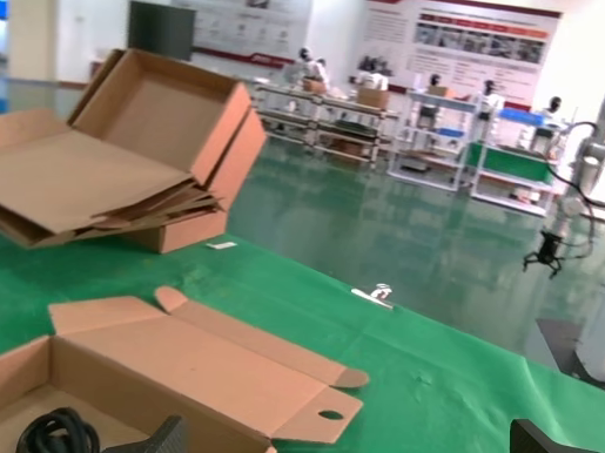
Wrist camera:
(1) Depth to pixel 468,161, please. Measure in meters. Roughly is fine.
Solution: About 4.75 meters.
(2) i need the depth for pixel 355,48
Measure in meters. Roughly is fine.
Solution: About 5.66 meters.
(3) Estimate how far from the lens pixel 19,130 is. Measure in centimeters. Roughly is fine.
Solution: About 73 centimeters.
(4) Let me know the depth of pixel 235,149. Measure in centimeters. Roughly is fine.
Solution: About 81 centimeters.
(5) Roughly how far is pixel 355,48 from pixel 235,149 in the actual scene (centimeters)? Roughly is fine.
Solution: About 532 centimeters.
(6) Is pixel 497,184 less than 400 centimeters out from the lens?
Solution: No.
